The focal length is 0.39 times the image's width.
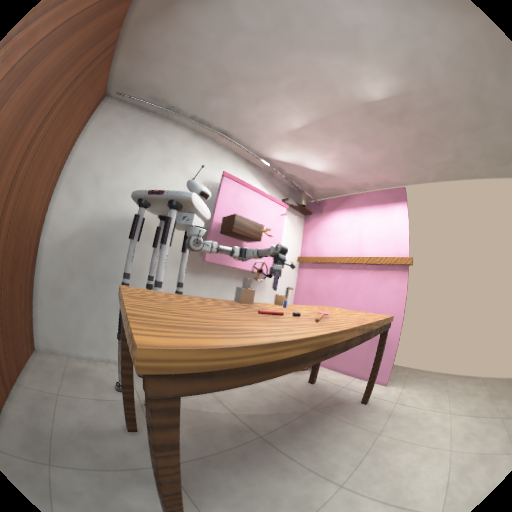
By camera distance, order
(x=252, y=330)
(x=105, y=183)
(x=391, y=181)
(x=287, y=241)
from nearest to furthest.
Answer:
(x=252, y=330), (x=105, y=183), (x=391, y=181), (x=287, y=241)

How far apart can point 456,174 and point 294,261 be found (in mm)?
2547

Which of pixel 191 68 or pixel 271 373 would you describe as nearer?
pixel 271 373

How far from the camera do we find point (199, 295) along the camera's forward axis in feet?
6.344

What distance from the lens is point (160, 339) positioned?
11.97 inches

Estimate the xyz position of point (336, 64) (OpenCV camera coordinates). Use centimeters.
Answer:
(54.6, -130.0, 84.2)

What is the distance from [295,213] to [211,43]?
2437 mm

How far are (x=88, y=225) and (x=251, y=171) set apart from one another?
6.269 ft

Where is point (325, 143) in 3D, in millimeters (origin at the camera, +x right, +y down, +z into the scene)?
(710, -1149, 1751)

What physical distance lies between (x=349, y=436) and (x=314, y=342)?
1.119 meters

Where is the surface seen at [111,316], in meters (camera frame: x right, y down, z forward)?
(-1.239, 0.519, 1.362)

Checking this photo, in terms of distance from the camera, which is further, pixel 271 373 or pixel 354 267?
pixel 354 267

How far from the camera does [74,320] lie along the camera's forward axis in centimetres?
113.0

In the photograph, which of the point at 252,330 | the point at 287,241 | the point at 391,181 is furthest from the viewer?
the point at 287,241

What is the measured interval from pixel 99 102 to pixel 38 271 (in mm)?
1616

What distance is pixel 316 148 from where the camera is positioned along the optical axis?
73.48 inches

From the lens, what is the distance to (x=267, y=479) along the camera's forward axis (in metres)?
0.535

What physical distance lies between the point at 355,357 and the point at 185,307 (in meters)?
2.184

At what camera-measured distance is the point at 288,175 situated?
2.543 m

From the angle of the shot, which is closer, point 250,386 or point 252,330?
point 252,330

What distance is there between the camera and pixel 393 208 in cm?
198.7

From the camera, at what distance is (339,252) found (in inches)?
97.60

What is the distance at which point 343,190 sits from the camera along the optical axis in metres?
2.605
